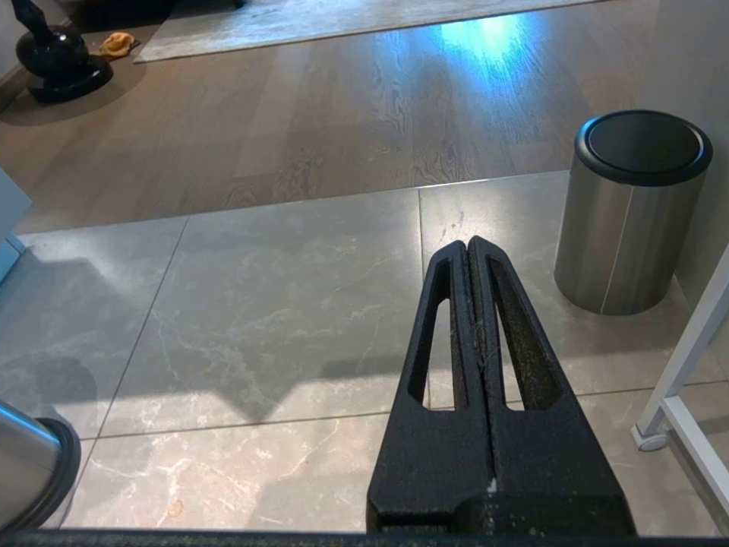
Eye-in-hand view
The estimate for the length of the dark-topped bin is 37 cm.
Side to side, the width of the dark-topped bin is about 21 cm.
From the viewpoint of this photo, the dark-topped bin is 75 cm away.
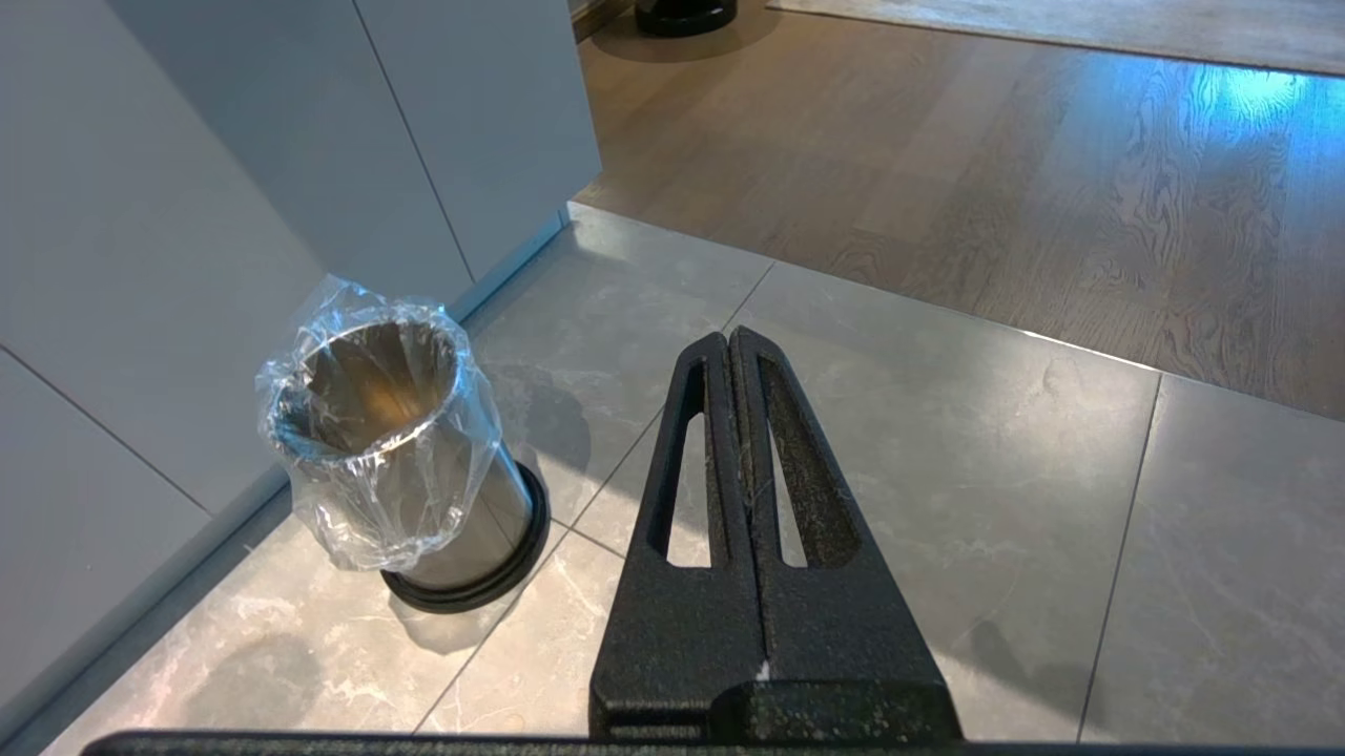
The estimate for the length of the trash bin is 40 cm.
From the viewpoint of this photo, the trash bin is 63 cm away.
